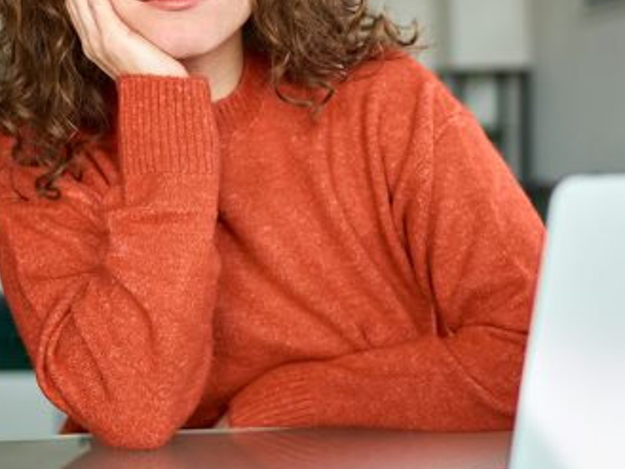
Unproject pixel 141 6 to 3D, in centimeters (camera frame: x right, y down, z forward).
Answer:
(-17, -22, 119)

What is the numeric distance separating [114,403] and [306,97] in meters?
0.46

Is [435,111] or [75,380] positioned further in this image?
[435,111]

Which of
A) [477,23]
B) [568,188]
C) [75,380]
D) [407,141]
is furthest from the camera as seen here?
[477,23]

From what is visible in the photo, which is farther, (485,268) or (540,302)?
(485,268)

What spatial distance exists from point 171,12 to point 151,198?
20 centimetres

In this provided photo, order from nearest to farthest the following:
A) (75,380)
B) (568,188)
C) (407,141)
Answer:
(568,188), (75,380), (407,141)

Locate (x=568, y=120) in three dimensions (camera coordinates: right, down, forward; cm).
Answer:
(91, -41, 447)

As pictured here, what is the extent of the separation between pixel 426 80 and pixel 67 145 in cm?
38

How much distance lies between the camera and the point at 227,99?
1.33m

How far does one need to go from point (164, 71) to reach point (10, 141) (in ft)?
0.71

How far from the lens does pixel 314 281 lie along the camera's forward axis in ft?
4.23

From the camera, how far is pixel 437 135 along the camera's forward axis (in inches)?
49.4

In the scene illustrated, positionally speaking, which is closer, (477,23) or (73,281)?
(73,281)

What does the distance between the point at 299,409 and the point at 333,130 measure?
347mm

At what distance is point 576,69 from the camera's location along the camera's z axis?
4394 mm

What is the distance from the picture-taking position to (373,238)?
4.28ft

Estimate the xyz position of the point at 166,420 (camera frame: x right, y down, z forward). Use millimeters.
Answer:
(-117, 148, 976)

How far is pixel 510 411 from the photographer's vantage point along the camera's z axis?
1072 millimetres

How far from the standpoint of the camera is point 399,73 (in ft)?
4.34

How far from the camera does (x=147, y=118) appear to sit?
113 cm

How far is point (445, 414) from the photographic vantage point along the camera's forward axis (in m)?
1.07

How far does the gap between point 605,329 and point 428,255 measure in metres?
0.69
